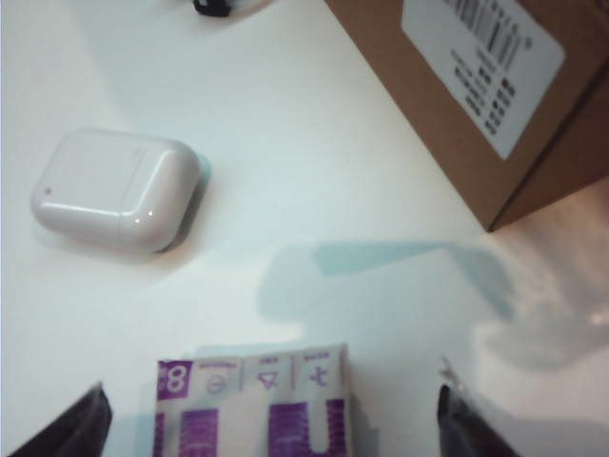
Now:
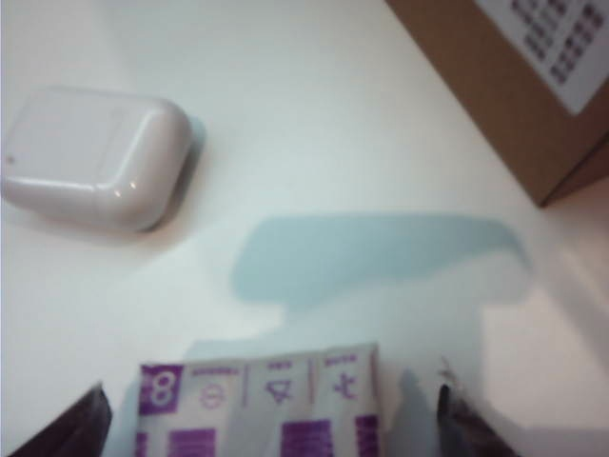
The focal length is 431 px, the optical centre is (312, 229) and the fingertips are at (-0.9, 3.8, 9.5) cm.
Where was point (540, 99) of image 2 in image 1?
[481, 145]
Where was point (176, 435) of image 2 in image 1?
[187, 414]
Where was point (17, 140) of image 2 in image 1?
[53, 174]
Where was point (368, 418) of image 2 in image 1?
[337, 401]
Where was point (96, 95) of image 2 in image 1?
[120, 137]
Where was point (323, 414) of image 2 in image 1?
[301, 398]
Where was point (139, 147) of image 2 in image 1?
[156, 181]
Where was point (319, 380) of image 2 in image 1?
[299, 372]
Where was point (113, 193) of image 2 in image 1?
[134, 220]
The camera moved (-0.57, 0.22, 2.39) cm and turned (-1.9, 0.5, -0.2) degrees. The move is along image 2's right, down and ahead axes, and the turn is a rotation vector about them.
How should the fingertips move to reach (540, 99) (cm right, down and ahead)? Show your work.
Match in image 1: (481, 145)
Lens distortion: small
Corrected for the turn = (481, 145) rotated by (1.9, -0.5, 0.2) degrees = (478, 131)
Parallax in x = 478 - 540 = -62 px
Pixels from centre = 478 - 312 = 166 px
Depth = (focal length * move right - pixels from centre * move ahead) / parallax = (431 * (-0.57) - 166 * 2.39) / (-62) = (-245.67 - 396.74) / (-62) = -642.41 / (-62) = 10.4 cm
Right of the camera = (x - centre x) * depth / focal length = (540 - 312) * 10.4 / 431 = 5.5 cm
Down from the camera = (y - centre y) * depth / focal length = (99 - 229) * 10.4 / 431 = -3.1 cm
From the fingertips = (right, down, depth) - fingertips = (5.5, -3.1, 10.4) - (-0.9, 3.8, 9.5) = (6.4, -6.9, 0.9) cm
Would the fingertips close on that exact spot? no
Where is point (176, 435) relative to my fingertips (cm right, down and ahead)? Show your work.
Match in image 1: (187, 414)
Lens distortion: small
Corrected for the turn = (187, 414) rotated by (1.9, -0.5, 0.2) degrees = (184, 397)
Parallax in y = 397 - 435 = -38 px
Pixels from centre = 397 - 229 = 168 px
Depth = (focal length * move down - pixels from centre * move ahead) / parallax = (431 * 0.22 - 168 * 2.39) / (-38) = (94.82 - 401.52) / (-38) = -306.7 / (-38) = 8.1 cm
Right of the camera = (x - centre x) * depth / focal length = (176 - 312) * 8.1 / 431 = -2.6 cm
Down from the camera = (y - centre y) * depth / focal length = (435 - 229) * 8.1 / 431 = 3.9 cm
From the fingertips = (right, down, depth) - fingertips = (-2.6, 3.9, 8.1) - (-0.9, 3.8, 9.5) = (-1.7, 0.1, -1.4) cm
Would the fingertips close on that exact spot? yes
